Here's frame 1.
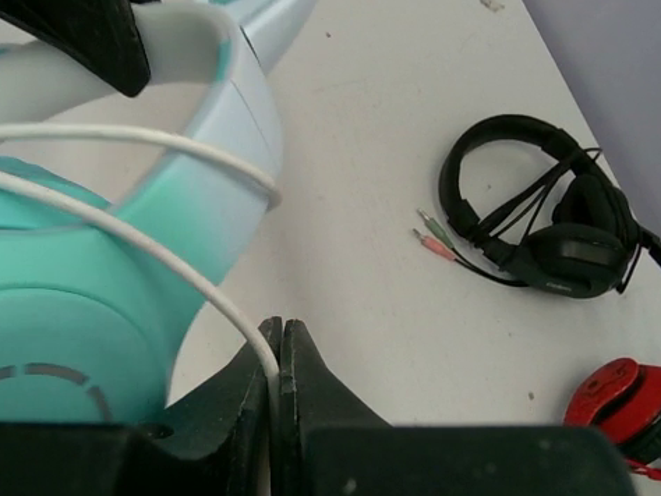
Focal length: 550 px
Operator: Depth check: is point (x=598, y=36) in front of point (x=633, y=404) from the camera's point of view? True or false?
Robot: False.
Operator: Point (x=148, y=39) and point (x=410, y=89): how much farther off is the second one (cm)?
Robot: 39.6cm.
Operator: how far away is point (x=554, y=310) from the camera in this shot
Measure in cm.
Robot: 52.2cm.
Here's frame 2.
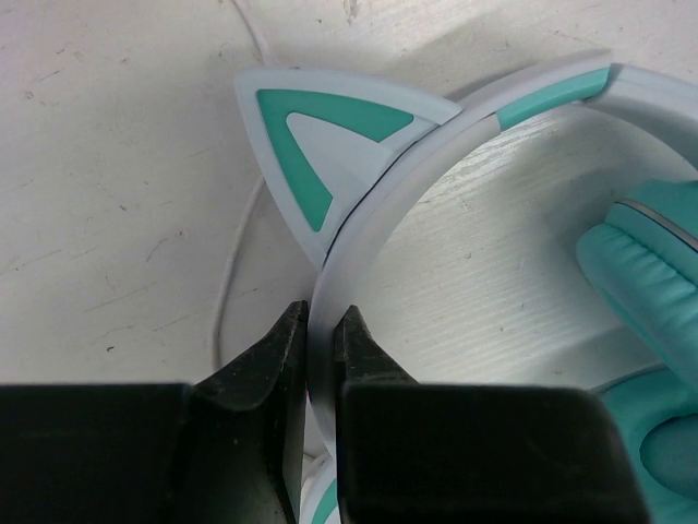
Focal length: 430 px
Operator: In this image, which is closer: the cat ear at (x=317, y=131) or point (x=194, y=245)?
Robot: The cat ear at (x=317, y=131).
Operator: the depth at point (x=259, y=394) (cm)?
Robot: 7.2cm.
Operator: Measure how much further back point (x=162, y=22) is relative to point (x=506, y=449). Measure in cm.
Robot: 7.9cm.
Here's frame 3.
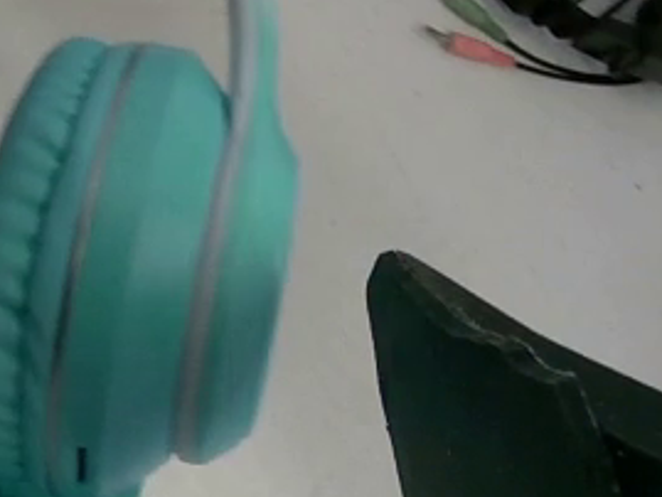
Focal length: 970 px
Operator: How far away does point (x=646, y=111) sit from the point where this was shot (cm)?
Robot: 47.9cm.
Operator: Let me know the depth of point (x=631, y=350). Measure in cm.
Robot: 46.7cm.
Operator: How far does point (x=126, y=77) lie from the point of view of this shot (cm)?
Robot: 17.0cm.
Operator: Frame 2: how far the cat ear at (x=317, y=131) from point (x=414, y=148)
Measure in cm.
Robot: 2.4cm.
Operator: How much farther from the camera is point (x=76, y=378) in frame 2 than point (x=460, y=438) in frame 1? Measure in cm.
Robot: 12.7cm.
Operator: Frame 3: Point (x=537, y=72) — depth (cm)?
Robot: 45.1cm.
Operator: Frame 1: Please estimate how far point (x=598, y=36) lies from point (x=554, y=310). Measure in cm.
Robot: 32.5cm.
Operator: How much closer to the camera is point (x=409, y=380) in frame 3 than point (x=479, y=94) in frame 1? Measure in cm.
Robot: 47.6cm.
